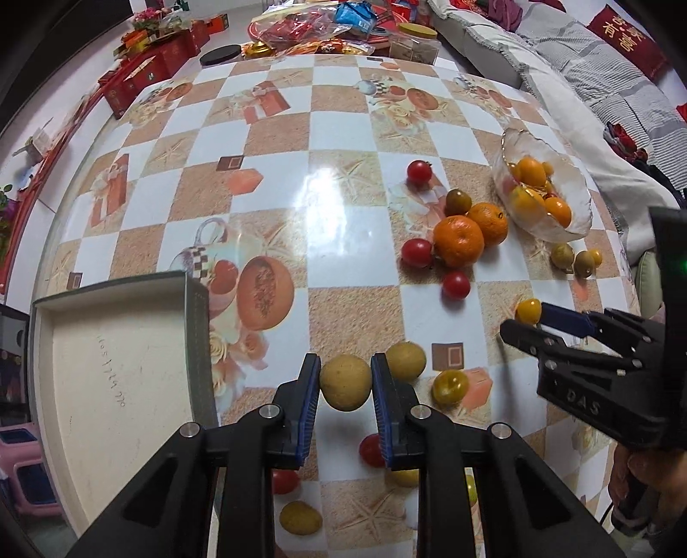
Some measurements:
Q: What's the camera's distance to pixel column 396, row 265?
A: 18.7 cm
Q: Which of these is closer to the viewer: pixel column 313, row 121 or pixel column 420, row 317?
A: pixel column 420, row 317
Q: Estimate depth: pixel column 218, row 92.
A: 24.5 cm
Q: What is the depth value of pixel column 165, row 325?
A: 15.7 cm
